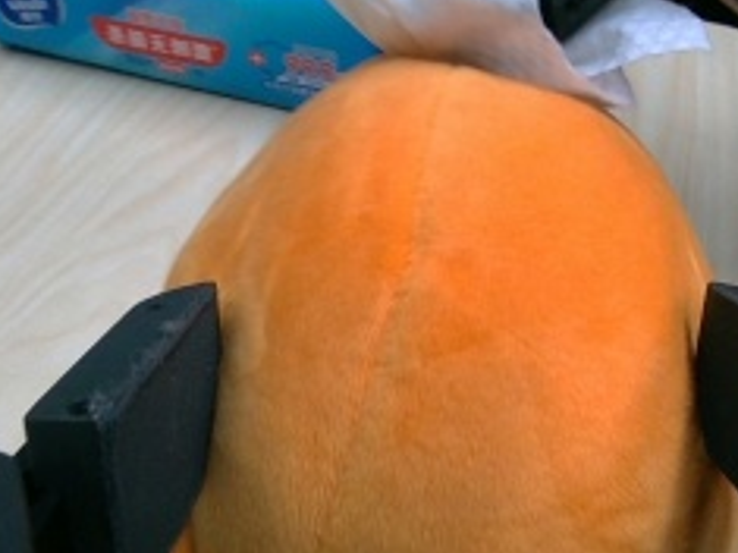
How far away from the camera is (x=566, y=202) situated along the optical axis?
91 mm

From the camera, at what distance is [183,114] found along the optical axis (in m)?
0.299

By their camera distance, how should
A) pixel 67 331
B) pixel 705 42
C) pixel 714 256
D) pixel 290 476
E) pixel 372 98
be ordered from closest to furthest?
pixel 290 476
pixel 372 98
pixel 705 42
pixel 67 331
pixel 714 256

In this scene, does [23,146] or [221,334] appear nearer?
[221,334]

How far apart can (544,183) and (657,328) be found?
2.4 cm

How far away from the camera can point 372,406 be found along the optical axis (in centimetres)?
7.8

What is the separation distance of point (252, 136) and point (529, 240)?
22.3cm

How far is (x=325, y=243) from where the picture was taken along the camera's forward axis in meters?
0.088

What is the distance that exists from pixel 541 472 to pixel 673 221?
0.050 meters

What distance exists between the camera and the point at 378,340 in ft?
0.262

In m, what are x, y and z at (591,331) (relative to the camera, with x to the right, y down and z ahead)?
(0.028, 0.007, 0.084)

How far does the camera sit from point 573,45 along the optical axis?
0.124 m

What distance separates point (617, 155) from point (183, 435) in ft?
0.236

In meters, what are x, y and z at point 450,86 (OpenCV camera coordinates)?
(0.012, -0.027, 0.098)

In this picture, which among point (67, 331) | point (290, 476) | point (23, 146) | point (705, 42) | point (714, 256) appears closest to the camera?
point (290, 476)

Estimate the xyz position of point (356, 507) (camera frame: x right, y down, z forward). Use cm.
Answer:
(-0.1, 2.6, 7.5)

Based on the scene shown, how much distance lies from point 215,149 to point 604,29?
19.2 centimetres

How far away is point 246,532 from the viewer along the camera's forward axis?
81 millimetres

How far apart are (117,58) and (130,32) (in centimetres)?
1.6

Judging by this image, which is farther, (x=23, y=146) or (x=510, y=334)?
(x=23, y=146)

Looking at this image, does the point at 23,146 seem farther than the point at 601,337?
Yes

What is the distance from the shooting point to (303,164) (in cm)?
9.8

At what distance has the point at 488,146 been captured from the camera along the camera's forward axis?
0.092 meters
